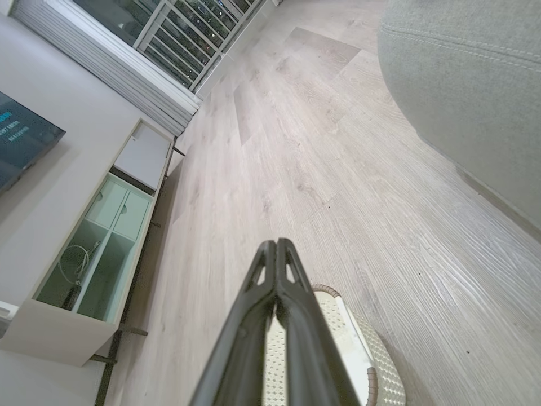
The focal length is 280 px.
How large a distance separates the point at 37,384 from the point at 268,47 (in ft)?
9.214

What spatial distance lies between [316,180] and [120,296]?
109.2 cm

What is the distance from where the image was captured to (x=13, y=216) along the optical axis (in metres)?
1.635

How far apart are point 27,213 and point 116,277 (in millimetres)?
722

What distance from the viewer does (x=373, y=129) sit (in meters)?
0.851

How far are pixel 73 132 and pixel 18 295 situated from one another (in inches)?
64.64

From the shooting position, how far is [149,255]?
6.667 ft

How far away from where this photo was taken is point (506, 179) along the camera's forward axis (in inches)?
11.11

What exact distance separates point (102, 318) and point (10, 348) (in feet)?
1.174

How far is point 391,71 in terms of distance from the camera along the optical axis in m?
0.381

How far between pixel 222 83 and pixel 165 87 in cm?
83.4

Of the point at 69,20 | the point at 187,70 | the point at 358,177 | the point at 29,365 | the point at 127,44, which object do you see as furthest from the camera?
the point at 187,70

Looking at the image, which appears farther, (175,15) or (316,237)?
(175,15)

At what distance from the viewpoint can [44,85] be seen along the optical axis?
2.651m

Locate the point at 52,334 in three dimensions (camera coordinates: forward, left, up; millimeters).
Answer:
(1130, 881, -533)

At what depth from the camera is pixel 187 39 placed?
3809 millimetres

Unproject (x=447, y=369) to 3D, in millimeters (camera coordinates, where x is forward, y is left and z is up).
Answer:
(422, -272, -255)

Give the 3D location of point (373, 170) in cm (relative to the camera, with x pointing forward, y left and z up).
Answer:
(76.2, -28.0, 8.8)

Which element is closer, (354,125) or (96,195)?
(354,125)

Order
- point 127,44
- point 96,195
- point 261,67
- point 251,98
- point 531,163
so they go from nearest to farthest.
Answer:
1. point 531,163
2. point 96,195
3. point 251,98
4. point 261,67
5. point 127,44

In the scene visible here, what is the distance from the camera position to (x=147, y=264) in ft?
6.471

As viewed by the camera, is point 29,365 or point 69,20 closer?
point 29,365

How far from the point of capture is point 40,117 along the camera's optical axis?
2.201m
